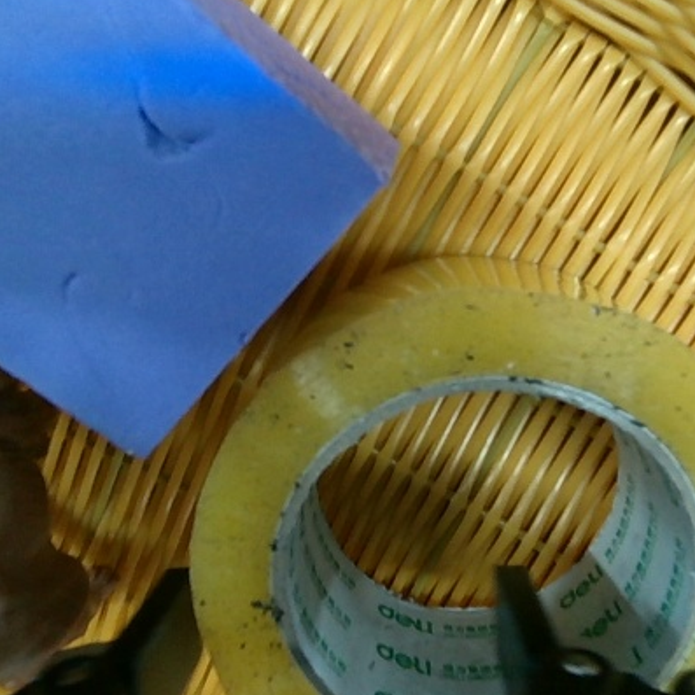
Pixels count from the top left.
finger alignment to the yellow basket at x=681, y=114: Right 3in, up 4in
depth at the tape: 6in
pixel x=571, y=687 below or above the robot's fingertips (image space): Below
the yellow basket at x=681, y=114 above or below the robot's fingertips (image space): Above
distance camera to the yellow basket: 6in
